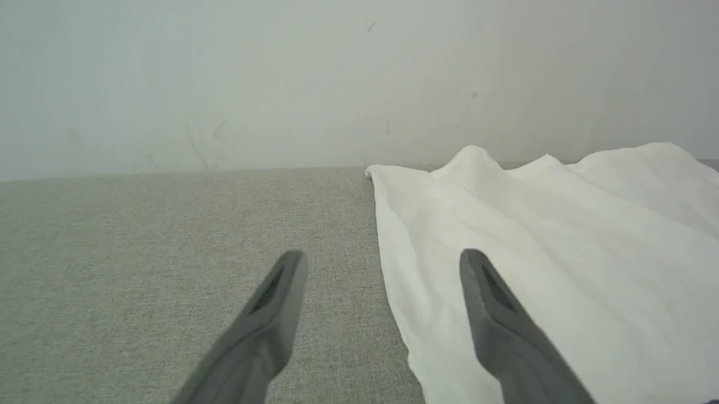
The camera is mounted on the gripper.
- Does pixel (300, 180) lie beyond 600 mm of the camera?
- No.
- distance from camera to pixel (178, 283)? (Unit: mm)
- 227 mm.
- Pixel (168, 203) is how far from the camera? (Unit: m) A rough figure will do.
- 0.32 m.
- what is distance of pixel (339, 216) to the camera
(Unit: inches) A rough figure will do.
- 11 in.
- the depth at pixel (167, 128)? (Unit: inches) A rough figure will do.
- 20 in.
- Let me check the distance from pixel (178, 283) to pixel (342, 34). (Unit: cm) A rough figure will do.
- 37 cm.
